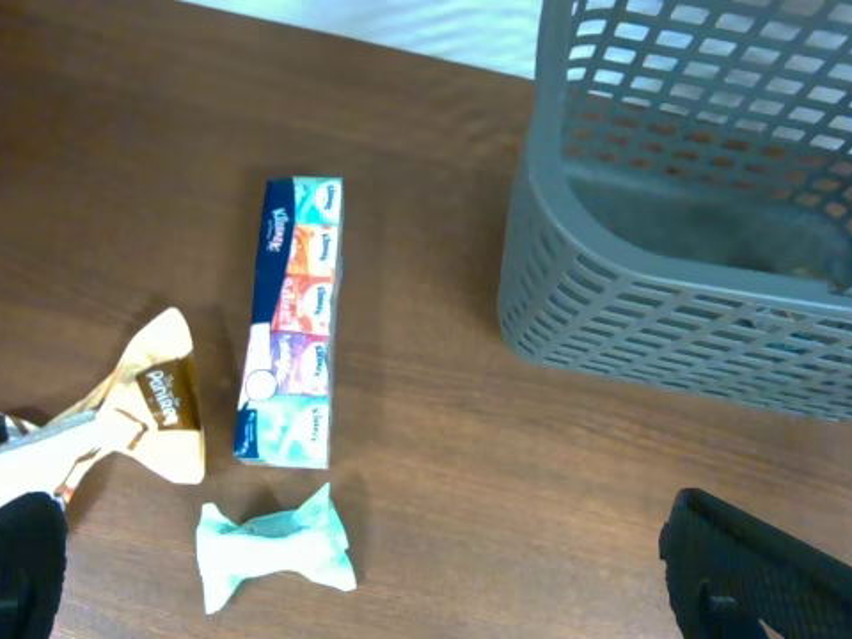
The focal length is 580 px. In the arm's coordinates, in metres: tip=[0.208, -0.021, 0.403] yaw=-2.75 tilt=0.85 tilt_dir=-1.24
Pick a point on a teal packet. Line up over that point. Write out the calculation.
Teal packet: at (293, 540)
Going straight down, the gripper lands at: (346, 553)
Offset right in the picture ≈ -0.041 m
Offset up in the picture ≈ 0.008 m
Picture right, in the arm's axes = (cos(yaw), sin(yaw)) = (cos(-2.75), sin(-2.75)) = (-0.924, -0.382)
Picture up, in the arm's axes = (-sin(yaw), cos(yaw)) = (0.382, -0.924)
Move = offset right × picture right + offset up × picture up = -0.041 × (-0.924, -0.382) + 0.008 × (0.382, -0.924) = (0.041, 0.008) m
Goal = tip + move = (0.208, -0.021) + (0.041, 0.008) = (0.249, -0.013) m
Length of the move = √(0.041² + 0.008²) = 0.042 m
Lined up before moving (within 0.02 m)? 0.042 ≥ 0.02, so no
